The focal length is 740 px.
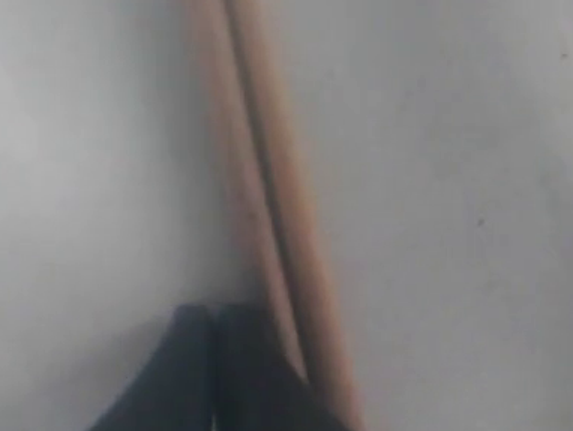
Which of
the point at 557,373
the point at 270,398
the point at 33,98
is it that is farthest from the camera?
the point at 557,373

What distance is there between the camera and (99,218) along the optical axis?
0.12 metres

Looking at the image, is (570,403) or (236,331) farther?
(570,403)

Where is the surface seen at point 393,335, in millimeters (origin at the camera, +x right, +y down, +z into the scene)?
(17, 20, 125)

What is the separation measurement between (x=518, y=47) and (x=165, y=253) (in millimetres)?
64

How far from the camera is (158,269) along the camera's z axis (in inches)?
4.67

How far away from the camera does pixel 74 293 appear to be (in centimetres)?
11.7

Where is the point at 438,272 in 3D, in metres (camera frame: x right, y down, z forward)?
(0.025, 0.009, 0.124)

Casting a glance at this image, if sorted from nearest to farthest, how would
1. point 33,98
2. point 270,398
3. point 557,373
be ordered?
point 270,398 < point 33,98 < point 557,373

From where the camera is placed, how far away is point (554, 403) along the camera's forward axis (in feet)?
0.43

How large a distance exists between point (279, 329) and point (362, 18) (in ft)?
0.16

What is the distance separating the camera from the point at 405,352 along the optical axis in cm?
12.6

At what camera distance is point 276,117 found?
0.11 m

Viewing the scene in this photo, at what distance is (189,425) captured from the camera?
0.08 meters

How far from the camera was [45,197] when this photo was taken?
0.369ft

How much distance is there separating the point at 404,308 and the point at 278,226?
26 millimetres

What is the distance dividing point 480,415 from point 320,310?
34 mm

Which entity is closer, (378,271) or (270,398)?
(270,398)

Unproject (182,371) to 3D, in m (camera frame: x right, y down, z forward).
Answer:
(-0.013, 0.019, 0.093)

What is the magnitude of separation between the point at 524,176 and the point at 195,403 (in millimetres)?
67

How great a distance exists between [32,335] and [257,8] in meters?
0.06

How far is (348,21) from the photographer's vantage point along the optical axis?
4.39 inches
